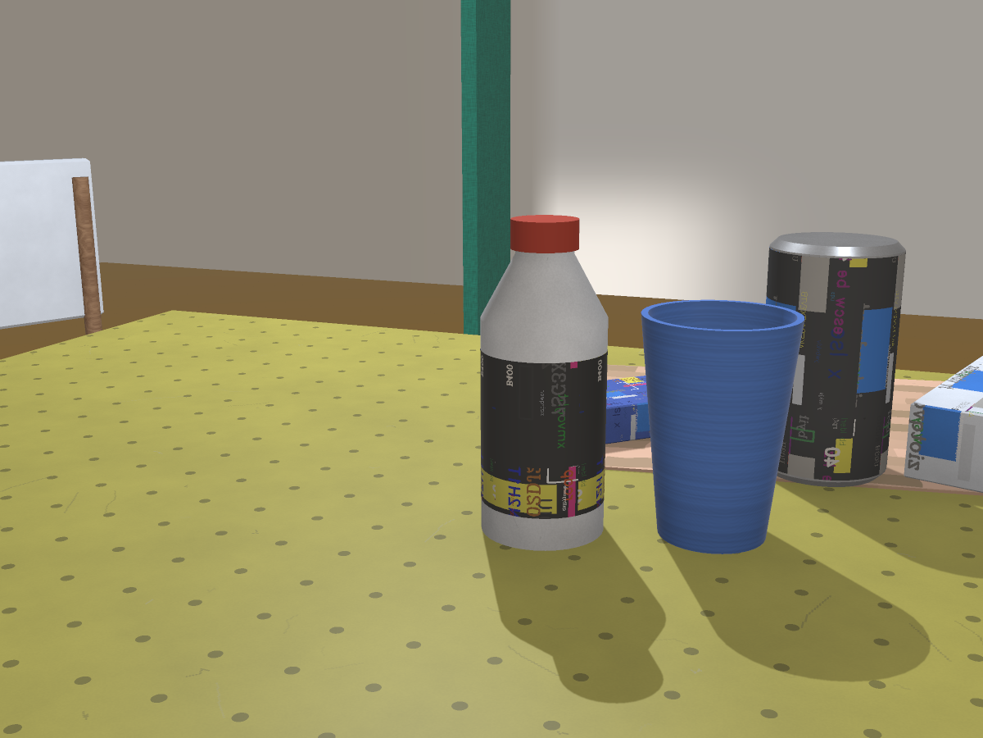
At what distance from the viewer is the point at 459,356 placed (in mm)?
843

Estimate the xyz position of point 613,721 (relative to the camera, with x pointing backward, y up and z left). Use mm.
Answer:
(-354, -113, -39)

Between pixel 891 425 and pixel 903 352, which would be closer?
pixel 891 425

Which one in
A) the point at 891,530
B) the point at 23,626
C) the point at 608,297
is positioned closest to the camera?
the point at 23,626

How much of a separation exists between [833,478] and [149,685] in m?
0.342

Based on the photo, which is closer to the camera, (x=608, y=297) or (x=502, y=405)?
(x=502, y=405)

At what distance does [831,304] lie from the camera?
532mm

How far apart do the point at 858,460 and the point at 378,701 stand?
11.67 inches

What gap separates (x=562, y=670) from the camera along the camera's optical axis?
0.385m

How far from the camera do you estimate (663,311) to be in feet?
1.651

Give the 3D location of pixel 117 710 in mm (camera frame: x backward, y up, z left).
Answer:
(-361, -112, 123)

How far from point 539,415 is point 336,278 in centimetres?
546.3

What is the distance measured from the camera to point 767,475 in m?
0.476

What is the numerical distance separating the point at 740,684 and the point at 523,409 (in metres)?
0.150

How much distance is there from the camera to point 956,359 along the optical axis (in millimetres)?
4043

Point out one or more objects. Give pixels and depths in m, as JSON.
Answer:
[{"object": "bottle", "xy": [543, 394], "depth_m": 0.468}, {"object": "can", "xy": [839, 352], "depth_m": 0.537}]

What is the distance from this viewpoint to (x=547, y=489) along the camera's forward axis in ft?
1.569

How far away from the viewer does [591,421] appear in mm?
479
